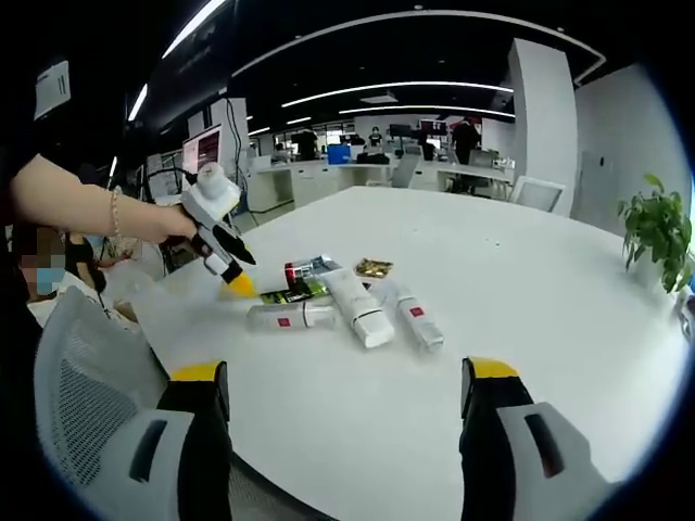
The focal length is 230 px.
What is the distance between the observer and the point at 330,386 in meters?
0.224

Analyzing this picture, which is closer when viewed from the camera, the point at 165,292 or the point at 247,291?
the point at 247,291

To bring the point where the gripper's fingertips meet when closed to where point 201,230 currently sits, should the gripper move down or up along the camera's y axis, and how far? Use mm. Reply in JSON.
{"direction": "up", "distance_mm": 98}

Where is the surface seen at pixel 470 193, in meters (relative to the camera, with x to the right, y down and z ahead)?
(1.984, -1.059, 3.095)

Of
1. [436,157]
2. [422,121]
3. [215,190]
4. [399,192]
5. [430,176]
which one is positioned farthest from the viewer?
[422,121]

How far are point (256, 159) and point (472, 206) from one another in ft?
11.646

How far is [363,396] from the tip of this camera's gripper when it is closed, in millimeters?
119

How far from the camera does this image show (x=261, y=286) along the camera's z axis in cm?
41.4

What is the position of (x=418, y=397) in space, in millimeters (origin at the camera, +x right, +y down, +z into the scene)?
(77, 141, 199)

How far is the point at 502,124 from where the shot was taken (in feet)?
13.670

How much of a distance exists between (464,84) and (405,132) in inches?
77.26

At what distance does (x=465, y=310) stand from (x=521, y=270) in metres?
0.211

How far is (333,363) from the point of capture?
253mm

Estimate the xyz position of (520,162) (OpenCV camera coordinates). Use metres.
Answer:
(2.175, -1.221, 2.005)

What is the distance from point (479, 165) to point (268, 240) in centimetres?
369.8

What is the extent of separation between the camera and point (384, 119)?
5189 mm

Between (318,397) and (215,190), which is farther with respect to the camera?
(215,190)

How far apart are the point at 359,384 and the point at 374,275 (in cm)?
22.4

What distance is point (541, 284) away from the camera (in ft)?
1.068

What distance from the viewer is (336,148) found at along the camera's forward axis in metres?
2.764

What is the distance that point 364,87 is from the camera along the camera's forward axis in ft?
13.352

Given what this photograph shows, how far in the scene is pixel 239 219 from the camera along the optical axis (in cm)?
354.4

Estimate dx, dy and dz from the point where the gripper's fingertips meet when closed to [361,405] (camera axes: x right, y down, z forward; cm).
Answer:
(0.6, 9.1, 7.3)

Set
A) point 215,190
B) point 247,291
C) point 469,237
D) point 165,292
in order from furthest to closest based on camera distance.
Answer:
point 469,237
point 165,292
point 247,291
point 215,190

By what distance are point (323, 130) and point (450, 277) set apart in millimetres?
5924

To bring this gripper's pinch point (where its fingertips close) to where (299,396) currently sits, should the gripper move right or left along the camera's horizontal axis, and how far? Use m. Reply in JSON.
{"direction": "left", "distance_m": 0.059}

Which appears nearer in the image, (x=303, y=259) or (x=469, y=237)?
(x=303, y=259)
